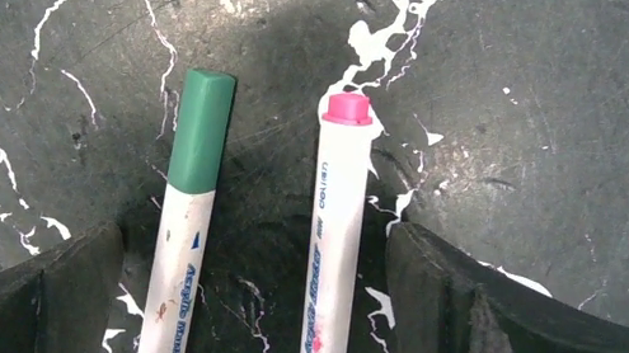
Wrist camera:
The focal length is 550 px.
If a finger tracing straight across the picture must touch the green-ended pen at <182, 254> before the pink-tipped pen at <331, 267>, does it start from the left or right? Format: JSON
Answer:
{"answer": "left"}
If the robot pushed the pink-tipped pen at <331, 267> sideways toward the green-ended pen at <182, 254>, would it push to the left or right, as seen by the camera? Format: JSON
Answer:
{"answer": "left"}
